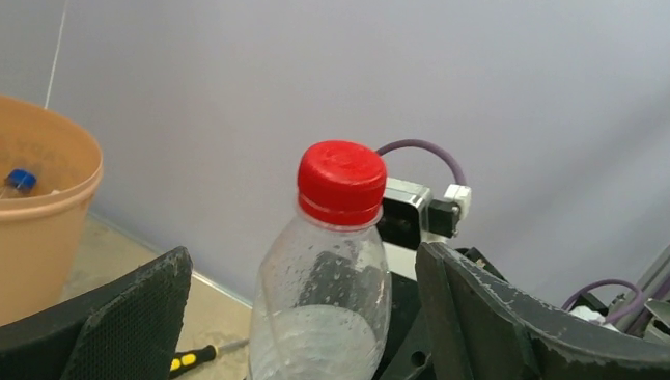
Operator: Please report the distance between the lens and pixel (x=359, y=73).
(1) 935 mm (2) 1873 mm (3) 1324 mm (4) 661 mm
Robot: 4
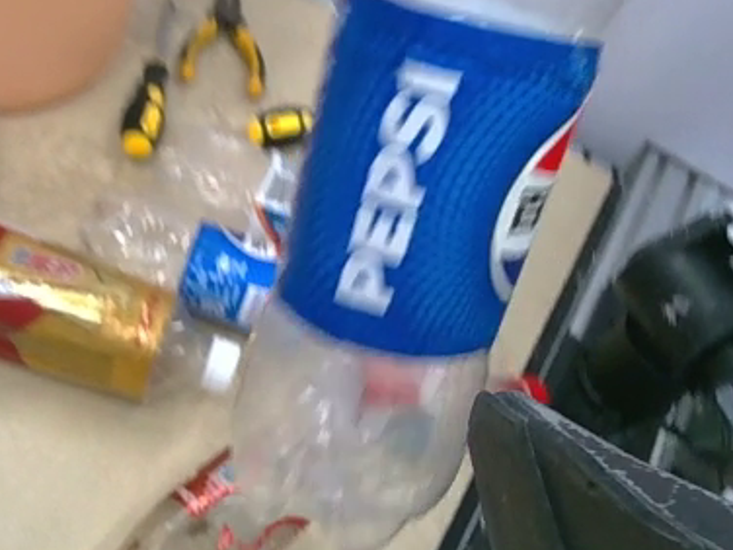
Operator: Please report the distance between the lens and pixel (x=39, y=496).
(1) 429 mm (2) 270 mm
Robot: 1
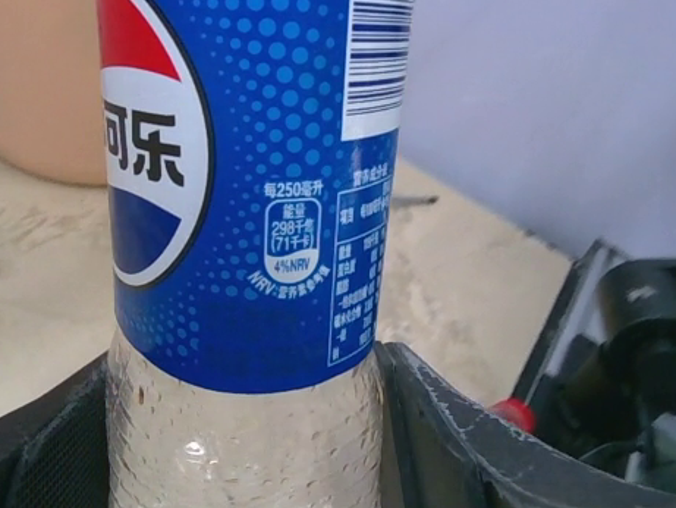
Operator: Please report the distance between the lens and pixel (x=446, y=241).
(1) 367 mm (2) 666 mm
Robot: 2
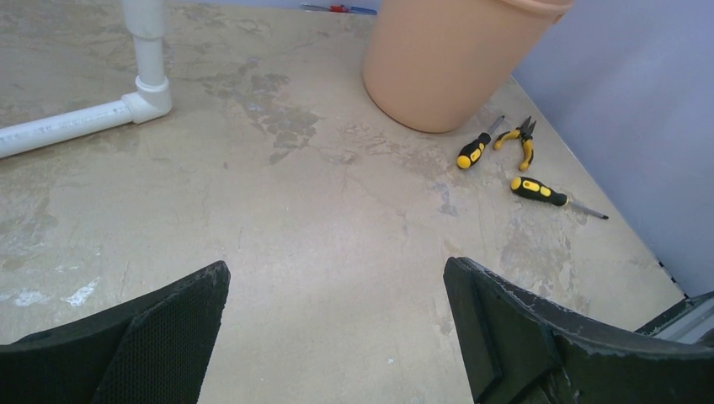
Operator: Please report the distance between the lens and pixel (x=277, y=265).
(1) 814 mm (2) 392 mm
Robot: 2
